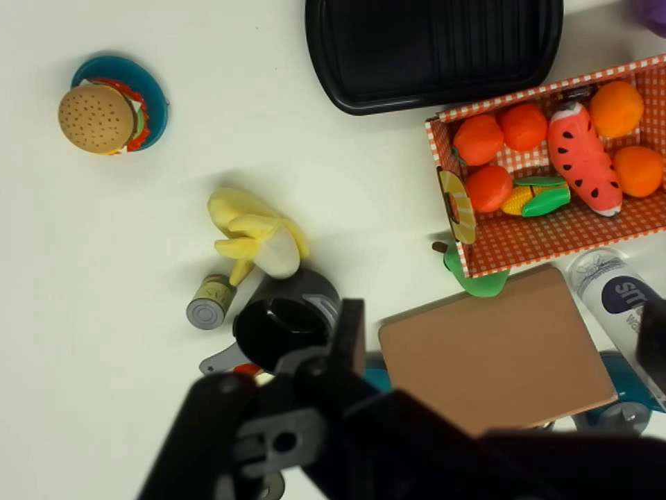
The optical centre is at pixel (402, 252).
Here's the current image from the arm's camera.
### camera frame is x right, y down, z forward. where is the watermelon plush toy, in inches?
7.7, -3.9, 21.6

